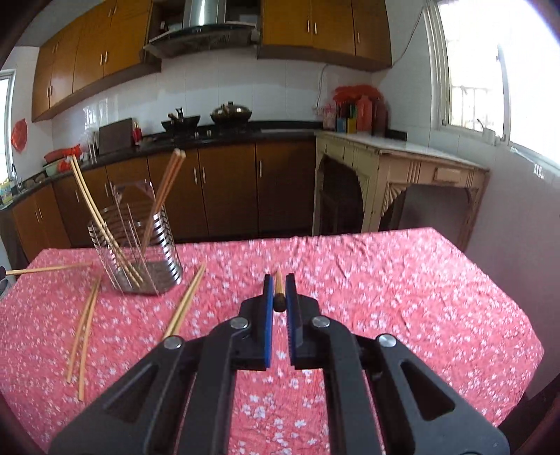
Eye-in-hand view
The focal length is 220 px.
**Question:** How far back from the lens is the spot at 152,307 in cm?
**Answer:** That's 27.4 cm.

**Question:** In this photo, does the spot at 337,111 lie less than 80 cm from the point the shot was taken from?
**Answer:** No.

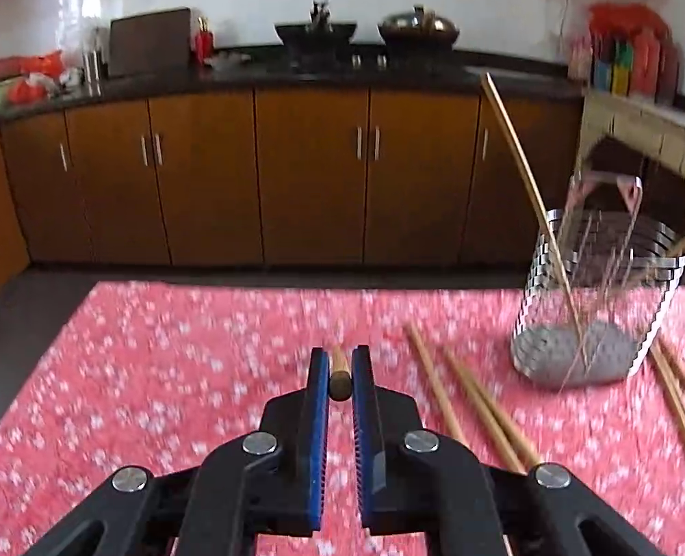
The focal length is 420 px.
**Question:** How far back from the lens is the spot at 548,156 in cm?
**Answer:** That's 136.7 cm.

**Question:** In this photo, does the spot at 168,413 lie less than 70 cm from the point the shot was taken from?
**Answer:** Yes.

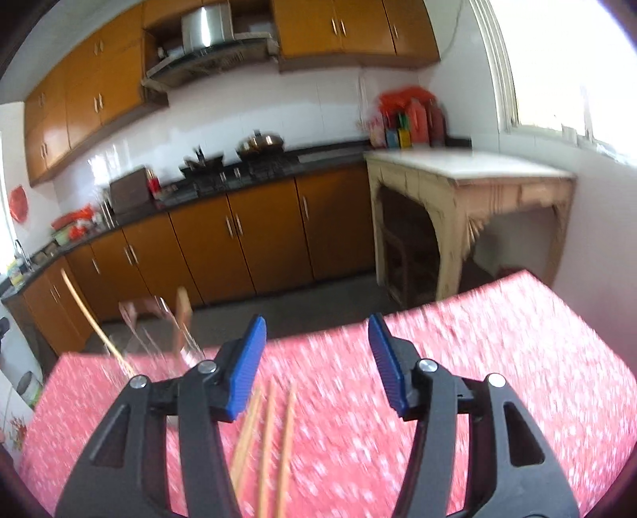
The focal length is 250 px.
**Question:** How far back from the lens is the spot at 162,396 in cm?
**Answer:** That's 6.2 cm.

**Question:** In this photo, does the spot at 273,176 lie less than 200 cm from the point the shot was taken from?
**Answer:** Yes.

